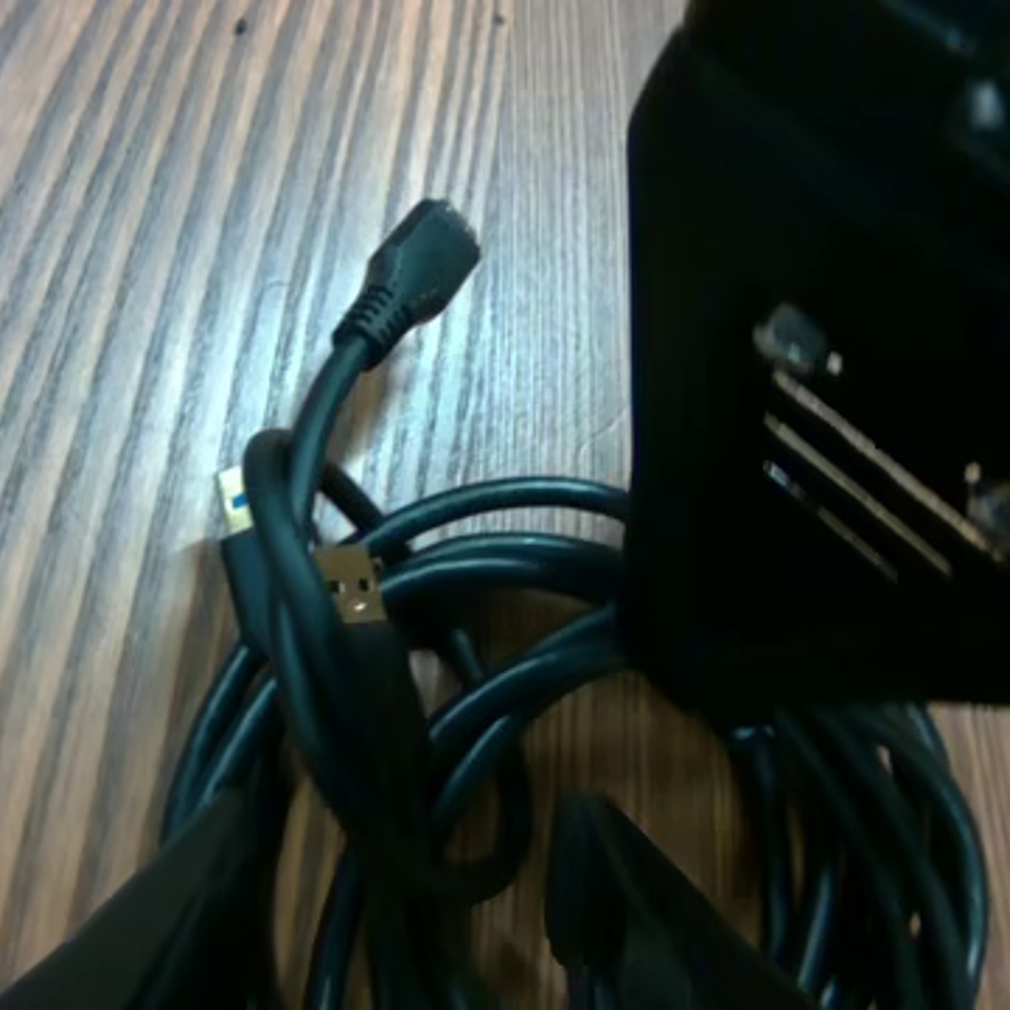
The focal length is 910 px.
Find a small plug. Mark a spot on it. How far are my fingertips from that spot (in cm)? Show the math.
Where the fingertips would meet: pixel (415, 837), depth ~ 9.5 cm
Small plug: pixel (430, 253), depth ~ 15.7 cm
Forward = object depth - fingertip depth = 15.7 - 9.5 = 6.2 cm
Right of the fingertips ~ 0.3 cm
Down from the fingertips ~ -7.8 cm
Distance = sqrt(forward**2 + right**2 + down**2) = sqrt(6.2**2 + 0.3**2 + (-7.8)**2) = 10.0 cm
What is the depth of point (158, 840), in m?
0.134
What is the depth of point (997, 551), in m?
0.072
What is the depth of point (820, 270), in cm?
6.7
